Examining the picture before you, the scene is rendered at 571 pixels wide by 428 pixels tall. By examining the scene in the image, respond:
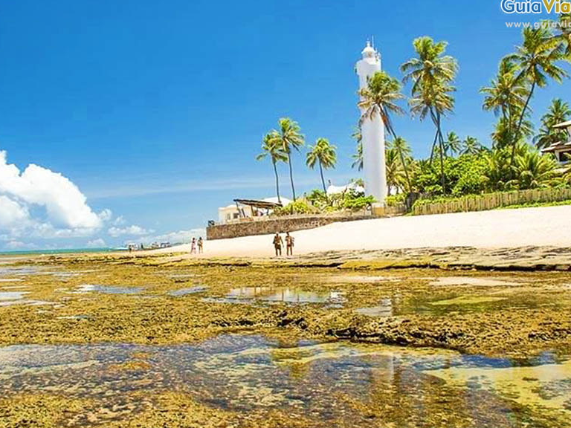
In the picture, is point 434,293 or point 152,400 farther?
point 434,293

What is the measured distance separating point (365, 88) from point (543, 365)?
5963cm

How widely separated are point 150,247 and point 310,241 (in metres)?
45.0

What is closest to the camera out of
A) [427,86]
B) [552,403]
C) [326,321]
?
[552,403]

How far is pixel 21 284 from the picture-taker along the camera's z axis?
75.3 feet

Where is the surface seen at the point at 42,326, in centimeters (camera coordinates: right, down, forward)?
(-490, 226, 984)

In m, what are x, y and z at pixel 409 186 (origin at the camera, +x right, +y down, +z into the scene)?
(13.03, -2.91, 54.35)

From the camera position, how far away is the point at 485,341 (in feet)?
23.1

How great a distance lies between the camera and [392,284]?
15174mm

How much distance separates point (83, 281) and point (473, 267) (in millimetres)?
16772

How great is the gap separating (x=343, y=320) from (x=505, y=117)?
54.7 m

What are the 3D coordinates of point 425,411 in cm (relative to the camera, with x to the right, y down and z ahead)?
(124, 175, 449)

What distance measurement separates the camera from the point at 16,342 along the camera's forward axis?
8.26 m

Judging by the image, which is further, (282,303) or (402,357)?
(282,303)

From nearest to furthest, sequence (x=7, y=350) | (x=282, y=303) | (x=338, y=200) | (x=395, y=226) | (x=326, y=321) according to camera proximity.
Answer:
(x=7, y=350) < (x=326, y=321) < (x=282, y=303) < (x=395, y=226) < (x=338, y=200)

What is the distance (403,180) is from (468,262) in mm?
44405

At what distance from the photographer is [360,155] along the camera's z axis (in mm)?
76957

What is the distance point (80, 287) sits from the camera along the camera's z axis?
19225mm

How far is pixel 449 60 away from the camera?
49034 mm

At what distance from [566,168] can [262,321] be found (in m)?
46.0

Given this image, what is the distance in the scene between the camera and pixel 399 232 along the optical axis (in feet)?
107

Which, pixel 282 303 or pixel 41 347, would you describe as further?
pixel 282 303

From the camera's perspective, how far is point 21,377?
6.04 m
